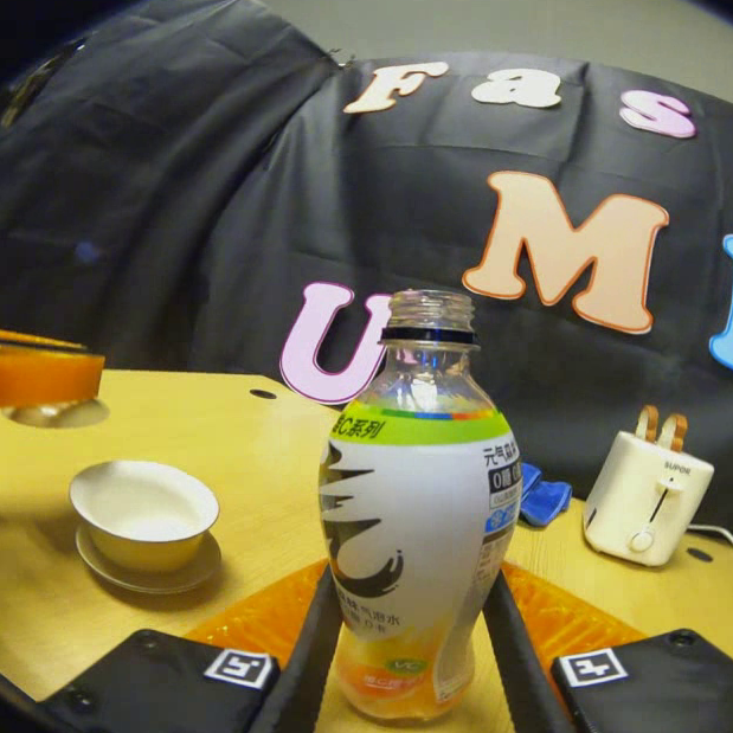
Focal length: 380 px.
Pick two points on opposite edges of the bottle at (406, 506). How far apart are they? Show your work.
Physical size ≈ 5.0 cm
Edge pixels: (321, 506), (518, 506)
Apparent size = 518 - 321 = 197 px
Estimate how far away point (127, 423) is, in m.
0.440
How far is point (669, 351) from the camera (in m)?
0.517
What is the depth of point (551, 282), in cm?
59.8
